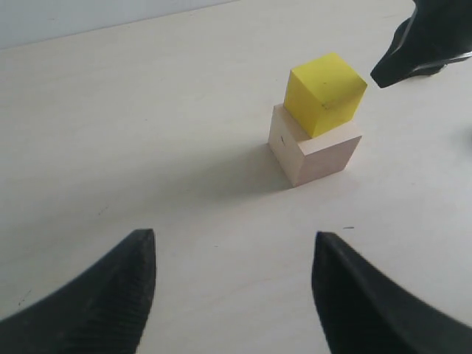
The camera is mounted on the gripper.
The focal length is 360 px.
Side to side, the width of the yellow cube @ 325,88 is about 8.1 cm.
Looking through the camera, the yellow cube @ 325,88 is about 38.3 cm away.
From the lens, the small wooden cube @ 308,158 is about 42.1 cm away.
In the real scene, the small wooden cube @ 308,158 and the yellow cube @ 325,88 are separated by 8.3 cm, point to point.
